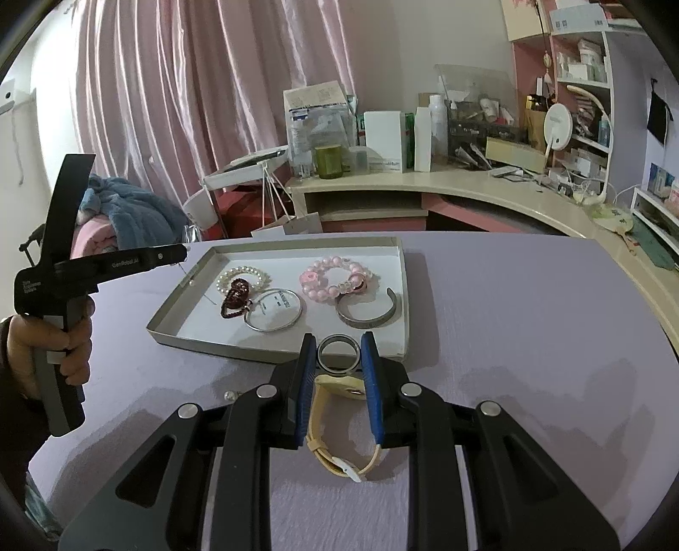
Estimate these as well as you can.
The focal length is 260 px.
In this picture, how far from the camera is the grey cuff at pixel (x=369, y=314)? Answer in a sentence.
The camera is 27.3 cm from the grey cuff at pixel (x=369, y=314).

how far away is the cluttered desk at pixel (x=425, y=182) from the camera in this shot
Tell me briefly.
Roughly 64.2 cm from the viewpoint.

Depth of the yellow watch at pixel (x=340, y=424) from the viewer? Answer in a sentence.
It's about 18.2 cm away.

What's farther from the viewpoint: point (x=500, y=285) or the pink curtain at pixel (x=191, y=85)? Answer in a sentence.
That would be the pink curtain at pixel (x=191, y=85).

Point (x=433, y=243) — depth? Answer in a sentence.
It's about 37.0 cm away.

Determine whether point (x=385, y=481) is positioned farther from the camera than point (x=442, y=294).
nope

